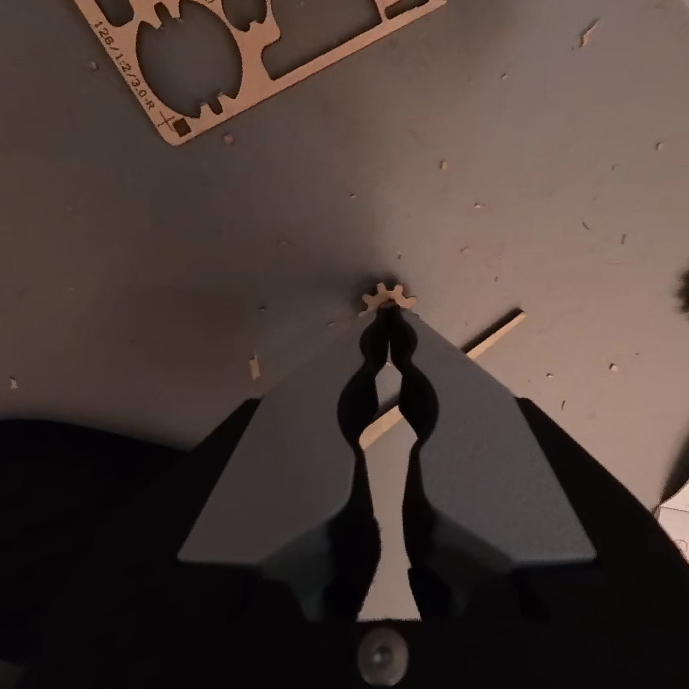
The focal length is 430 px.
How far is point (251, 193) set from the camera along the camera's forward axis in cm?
15.6

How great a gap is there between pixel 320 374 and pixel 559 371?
11.6 centimetres

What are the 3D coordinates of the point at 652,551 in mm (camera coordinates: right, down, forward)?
(47, 31, 60)

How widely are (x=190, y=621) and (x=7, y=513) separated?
0.170 m

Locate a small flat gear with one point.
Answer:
(388, 297)

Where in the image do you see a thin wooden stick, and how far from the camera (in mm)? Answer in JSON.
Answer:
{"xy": [494, 335], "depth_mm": 163}

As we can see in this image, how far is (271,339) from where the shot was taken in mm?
174

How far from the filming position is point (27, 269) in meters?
0.170

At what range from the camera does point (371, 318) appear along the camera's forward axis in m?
0.129

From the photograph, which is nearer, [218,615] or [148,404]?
[218,615]

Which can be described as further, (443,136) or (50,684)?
(443,136)

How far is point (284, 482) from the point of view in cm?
7.8

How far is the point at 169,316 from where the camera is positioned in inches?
6.81

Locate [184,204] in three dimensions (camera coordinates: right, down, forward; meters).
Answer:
(-0.054, -0.048, 0.159)

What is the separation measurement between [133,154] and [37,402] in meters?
0.107

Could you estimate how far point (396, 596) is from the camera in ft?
0.711

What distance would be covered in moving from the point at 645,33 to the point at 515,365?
118 mm

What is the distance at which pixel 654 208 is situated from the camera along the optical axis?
14.7 cm

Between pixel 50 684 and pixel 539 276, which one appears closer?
pixel 50 684
